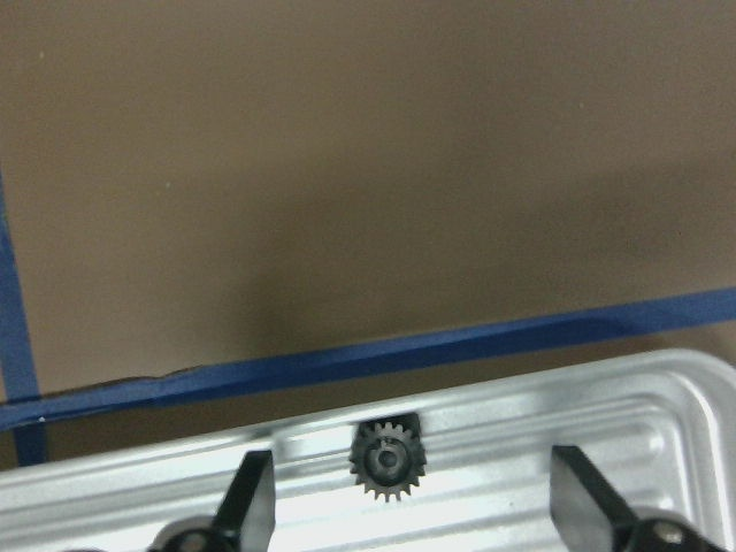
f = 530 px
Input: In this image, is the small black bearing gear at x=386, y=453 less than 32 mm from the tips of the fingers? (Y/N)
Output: Y
